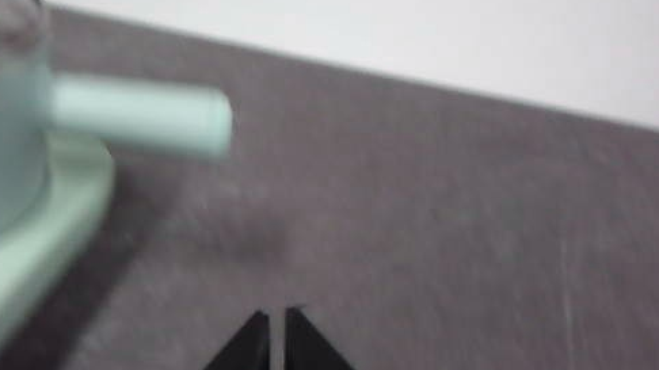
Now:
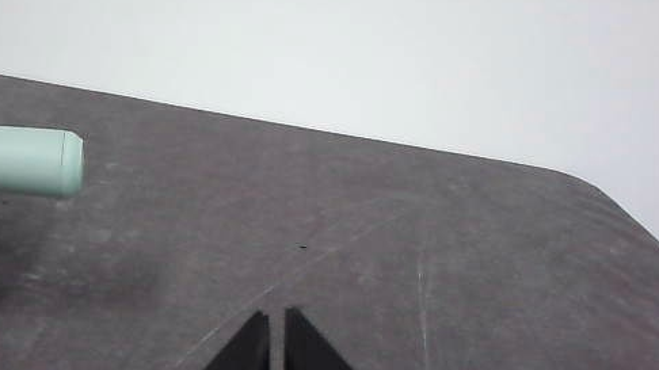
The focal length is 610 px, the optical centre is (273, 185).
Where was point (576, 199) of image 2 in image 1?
out of view
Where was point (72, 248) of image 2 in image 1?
[204, 201]
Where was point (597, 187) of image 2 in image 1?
out of view
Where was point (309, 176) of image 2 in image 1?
[441, 138]
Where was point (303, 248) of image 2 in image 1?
[434, 215]
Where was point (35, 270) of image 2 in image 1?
[171, 220]
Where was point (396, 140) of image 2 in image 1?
[538, 101]
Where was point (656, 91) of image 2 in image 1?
out of view
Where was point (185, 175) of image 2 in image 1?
[311, 131]
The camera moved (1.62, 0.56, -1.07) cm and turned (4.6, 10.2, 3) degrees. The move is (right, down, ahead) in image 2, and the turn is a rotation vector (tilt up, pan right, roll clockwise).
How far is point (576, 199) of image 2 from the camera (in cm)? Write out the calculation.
Same point in image 1: out of view, so can't triangulate
Estimated depth: about 70.0 cm
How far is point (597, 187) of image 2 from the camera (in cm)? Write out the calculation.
Same point in image 1: out of view, so can't triangulate
Estimated depth: about 77.6 cm
